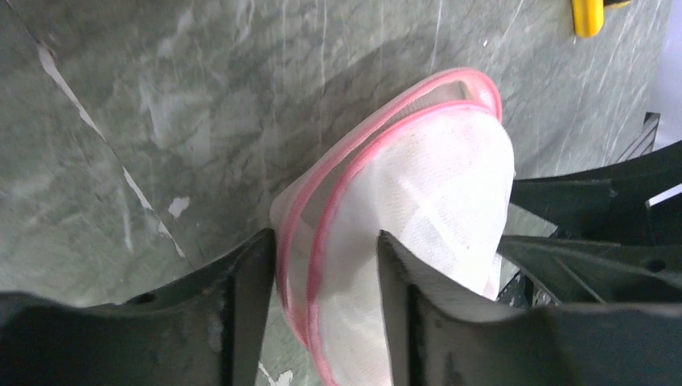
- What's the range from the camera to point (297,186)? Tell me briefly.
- That's 14.7 centimeters.
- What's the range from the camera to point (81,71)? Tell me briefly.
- That's 10.3 centimeters.
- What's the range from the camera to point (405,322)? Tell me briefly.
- That's 8.2 centimeters.
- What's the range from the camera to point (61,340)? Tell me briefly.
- That's 3.8 centimeters.
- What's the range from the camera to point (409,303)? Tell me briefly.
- That's 7.9 centimeters.
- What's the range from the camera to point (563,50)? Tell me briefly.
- That's 28.4 centimeters.
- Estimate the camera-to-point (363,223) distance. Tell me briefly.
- Estimated at 14.2 centimeters.
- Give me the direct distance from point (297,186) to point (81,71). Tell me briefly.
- Around 8.1 centimeters.
